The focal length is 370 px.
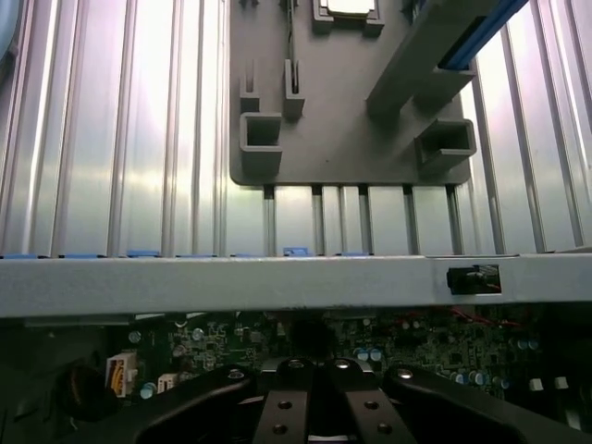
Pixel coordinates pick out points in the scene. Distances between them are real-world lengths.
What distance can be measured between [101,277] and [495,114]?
0.36 m

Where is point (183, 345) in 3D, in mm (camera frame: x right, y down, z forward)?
(-76, 82, 248)

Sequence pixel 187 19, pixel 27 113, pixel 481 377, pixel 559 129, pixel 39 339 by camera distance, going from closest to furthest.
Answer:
pixel 39 339, pixel 481 377, pixel 27 113, pixel 187 19, pixel 559 129

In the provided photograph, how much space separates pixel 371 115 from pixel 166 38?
0.630 ft

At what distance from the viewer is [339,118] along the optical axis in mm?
314

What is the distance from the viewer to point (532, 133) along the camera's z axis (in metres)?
0.34

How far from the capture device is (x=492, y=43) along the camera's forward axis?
14.21 inches

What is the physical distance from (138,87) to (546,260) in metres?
0.31

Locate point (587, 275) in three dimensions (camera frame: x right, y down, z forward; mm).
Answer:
(105, 18, 130)

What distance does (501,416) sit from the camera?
7.7 cm

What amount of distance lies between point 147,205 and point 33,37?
17.7 centimetres

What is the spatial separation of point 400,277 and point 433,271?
1.2cm

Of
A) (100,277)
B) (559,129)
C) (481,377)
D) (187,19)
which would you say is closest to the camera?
(100,277)

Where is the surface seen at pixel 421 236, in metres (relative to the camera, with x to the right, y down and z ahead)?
(0.107, 0.009, 0.307)

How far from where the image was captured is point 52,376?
0.18 m

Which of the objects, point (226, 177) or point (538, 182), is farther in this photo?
point (538, 182)

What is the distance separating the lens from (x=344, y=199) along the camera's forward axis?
30.7 cm

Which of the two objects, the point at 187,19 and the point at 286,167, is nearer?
the point at 286,167

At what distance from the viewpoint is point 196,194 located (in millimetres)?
292

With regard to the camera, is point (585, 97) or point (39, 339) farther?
point (585, 97)

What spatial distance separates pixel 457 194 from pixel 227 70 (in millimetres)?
230

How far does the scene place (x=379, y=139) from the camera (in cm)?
31.5

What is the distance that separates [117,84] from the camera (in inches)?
11.93
